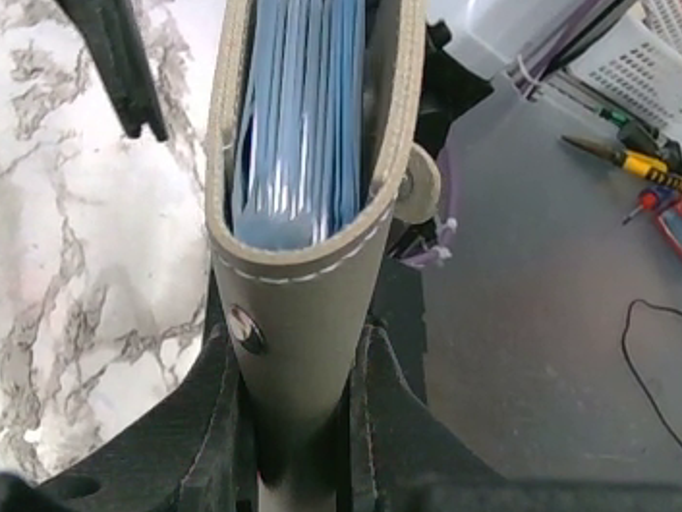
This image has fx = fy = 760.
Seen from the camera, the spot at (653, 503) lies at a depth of 1.3 inches.
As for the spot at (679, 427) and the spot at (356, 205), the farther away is the spot at (679, 427).
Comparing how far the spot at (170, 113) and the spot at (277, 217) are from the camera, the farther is the spot at (170, 113).
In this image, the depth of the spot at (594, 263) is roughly 27.0 inches.
